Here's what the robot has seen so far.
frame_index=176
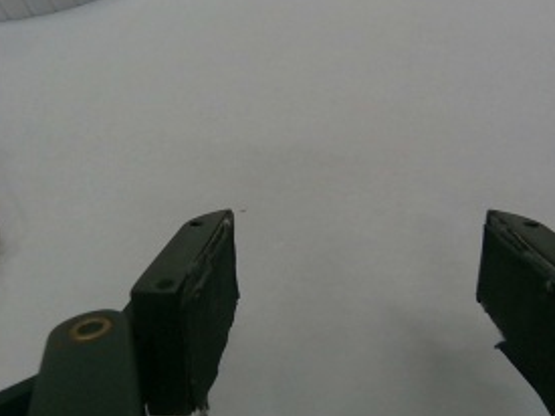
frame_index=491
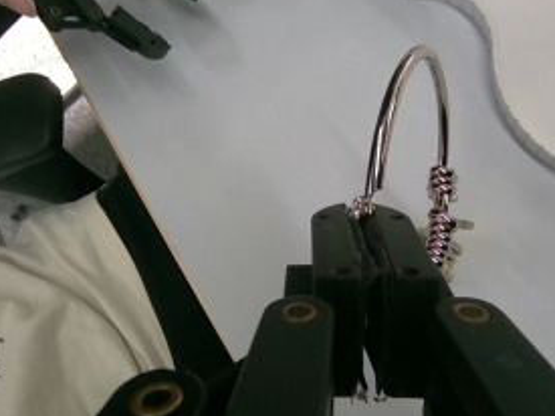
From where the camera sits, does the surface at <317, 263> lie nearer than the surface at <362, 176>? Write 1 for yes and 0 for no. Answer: 1
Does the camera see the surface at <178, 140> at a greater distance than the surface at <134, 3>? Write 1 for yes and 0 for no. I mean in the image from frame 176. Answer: 0
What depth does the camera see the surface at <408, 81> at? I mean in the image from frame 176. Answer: 180 millimetres
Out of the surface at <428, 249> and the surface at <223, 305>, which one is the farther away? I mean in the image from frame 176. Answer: the surface at <428, 249>
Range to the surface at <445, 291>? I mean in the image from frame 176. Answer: 127 millimetres
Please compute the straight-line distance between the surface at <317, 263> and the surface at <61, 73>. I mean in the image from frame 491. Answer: 1465 millimetres
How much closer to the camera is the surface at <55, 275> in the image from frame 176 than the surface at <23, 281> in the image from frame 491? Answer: 276 millimetres
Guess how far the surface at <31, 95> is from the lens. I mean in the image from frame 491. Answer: 440 millimetres
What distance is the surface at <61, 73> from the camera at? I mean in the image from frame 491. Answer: 1344 millimetres
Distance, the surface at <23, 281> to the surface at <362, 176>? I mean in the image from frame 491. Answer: 323 millimetres
